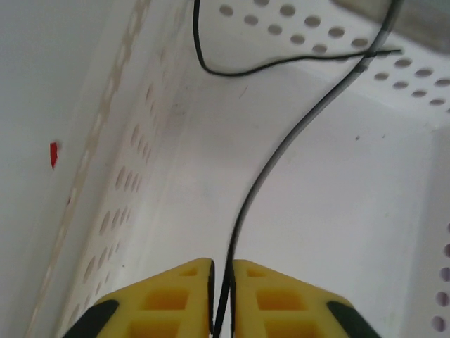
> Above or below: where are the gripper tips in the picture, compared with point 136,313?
Above
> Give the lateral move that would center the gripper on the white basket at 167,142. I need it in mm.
Left: 31 millimetres
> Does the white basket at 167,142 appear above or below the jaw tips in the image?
Above
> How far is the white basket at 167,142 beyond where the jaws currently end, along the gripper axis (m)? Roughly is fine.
About 0.08 metres
